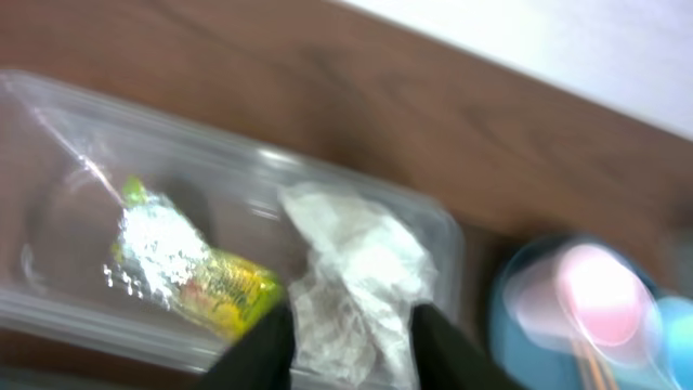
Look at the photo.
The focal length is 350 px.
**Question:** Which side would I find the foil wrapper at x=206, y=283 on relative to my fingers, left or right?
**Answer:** The foil wrapper at x=206, y=283? left.

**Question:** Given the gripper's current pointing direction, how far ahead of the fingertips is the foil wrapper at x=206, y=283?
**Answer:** 15.2cm along the approach axis.

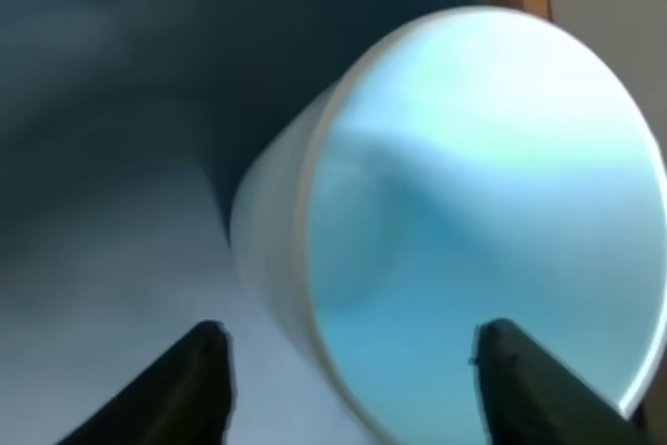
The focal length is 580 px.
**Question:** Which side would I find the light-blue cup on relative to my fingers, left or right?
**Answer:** The light-blue cup? right.

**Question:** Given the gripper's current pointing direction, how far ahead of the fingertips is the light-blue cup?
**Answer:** 5.9cm along the approach axis.

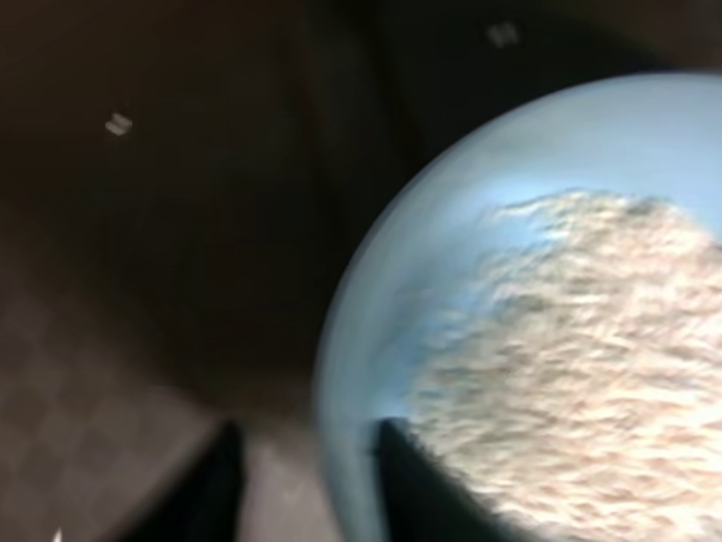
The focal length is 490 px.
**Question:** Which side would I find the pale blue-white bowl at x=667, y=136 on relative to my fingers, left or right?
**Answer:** The pale blue-white bowl? right.

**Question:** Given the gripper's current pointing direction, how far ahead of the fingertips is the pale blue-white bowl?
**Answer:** 4.7cm along the approach axis.

